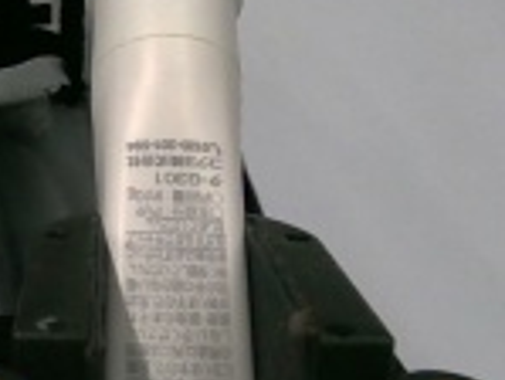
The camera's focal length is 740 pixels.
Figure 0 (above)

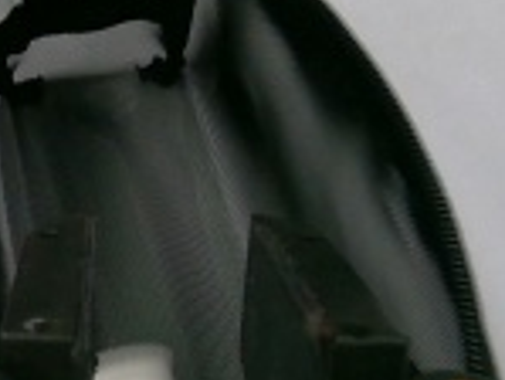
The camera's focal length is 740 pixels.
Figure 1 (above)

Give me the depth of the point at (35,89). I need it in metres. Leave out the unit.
0.210
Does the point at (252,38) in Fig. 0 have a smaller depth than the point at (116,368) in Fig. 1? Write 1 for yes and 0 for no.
0
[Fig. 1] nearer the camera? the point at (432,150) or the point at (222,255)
point at (222,255)
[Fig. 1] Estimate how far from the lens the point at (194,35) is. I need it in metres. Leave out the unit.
0.207
